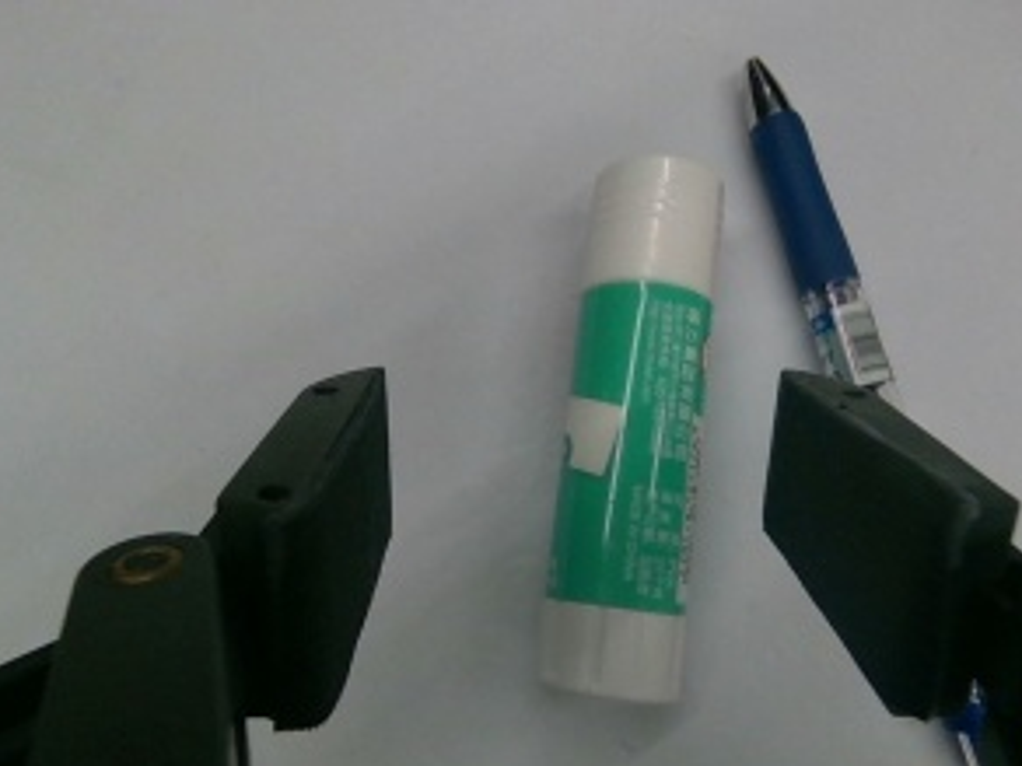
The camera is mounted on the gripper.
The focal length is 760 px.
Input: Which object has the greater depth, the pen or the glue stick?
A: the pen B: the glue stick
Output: A
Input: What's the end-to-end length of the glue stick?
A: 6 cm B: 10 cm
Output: B
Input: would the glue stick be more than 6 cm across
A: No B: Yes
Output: A
